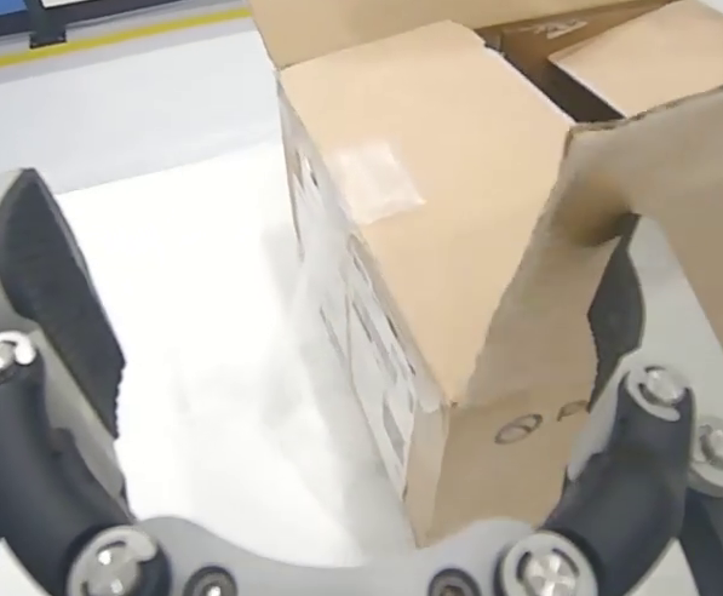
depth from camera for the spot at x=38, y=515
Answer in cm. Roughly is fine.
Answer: 7
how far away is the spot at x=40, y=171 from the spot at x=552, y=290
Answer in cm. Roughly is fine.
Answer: 187
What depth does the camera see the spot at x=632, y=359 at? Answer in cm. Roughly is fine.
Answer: 9
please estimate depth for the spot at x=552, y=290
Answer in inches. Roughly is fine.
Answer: 6
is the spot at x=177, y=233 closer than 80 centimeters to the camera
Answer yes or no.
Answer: yes
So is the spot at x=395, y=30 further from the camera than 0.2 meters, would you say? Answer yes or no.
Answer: yes
